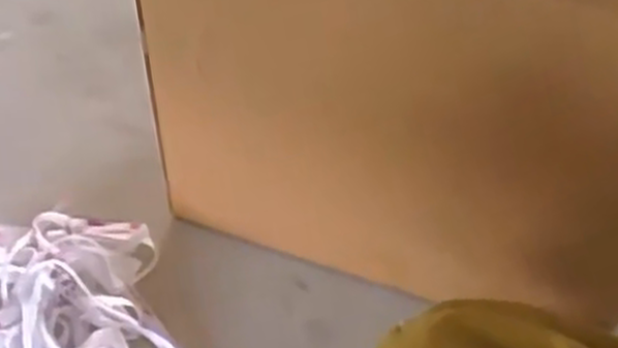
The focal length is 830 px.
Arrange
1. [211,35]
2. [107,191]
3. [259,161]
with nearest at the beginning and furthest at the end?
[211,35], [259,161], [107,191]

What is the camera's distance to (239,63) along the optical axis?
0.93 m

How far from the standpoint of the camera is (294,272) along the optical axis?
1103 millimetres

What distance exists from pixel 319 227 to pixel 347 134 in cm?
16.5

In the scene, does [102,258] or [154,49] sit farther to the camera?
[102,258]

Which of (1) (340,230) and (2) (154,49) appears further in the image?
(1) (340,230)

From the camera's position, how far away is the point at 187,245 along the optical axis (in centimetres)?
114.0

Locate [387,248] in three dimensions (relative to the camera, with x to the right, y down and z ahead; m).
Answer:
(0.099, 0.095, 1.058)

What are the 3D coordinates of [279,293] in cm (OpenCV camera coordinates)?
(-3.9, 15.8, 108.6)

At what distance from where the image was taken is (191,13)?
88.3cm

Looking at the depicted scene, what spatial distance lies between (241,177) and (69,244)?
0.787ft

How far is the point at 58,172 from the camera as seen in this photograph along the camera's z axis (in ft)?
4.00

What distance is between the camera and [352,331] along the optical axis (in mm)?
1027

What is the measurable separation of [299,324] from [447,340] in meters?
0.43

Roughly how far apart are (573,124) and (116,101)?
71.7 centimetres

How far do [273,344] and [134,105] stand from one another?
0.44m

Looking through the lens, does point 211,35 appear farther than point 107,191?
No

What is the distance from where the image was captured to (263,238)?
112.1 cm

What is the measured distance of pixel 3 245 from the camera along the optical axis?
1.06 metres

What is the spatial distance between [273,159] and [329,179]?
7.3 cm

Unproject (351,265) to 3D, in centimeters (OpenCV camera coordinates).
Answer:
(5.6, 12.1, 109.1)

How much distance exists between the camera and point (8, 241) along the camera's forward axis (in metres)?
1.09

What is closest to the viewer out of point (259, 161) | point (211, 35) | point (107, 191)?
point (211, 35)
